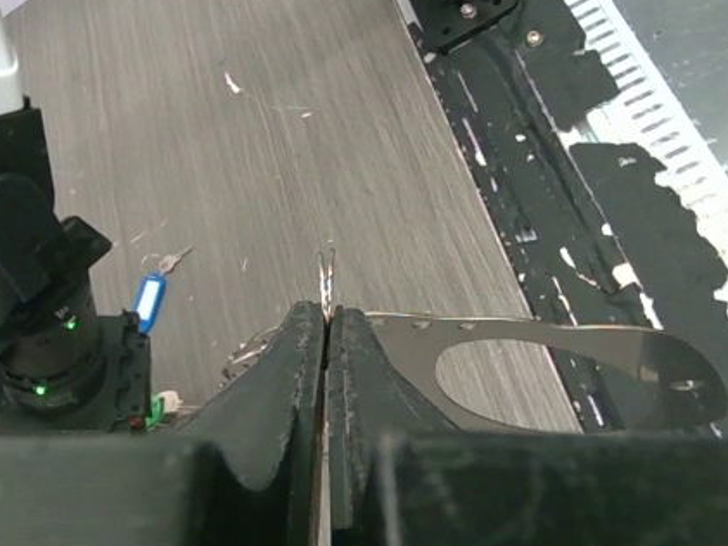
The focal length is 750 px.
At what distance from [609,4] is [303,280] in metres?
0.275

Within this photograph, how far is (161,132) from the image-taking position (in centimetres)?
63.6

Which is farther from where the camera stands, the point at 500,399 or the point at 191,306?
the point at 191,306

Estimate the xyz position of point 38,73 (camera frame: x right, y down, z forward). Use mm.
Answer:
(-337, -207, 748)

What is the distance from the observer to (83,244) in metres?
0.342

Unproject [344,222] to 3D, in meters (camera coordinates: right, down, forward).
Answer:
(-0.014, -0.036, 0.522)

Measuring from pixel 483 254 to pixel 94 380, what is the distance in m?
0.240

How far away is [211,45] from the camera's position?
0.646 metres

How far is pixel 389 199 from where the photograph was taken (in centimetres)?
51.2

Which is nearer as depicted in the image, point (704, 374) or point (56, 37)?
point (704, 374)

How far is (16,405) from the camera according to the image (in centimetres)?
35.6

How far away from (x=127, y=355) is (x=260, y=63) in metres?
0.285

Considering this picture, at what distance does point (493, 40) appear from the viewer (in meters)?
0.515

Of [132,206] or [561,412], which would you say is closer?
[561,412]

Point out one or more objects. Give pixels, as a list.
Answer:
- keyring (151, 301)

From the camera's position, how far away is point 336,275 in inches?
20.10

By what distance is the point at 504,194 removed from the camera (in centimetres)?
47.6

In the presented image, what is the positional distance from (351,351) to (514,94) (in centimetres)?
41.6
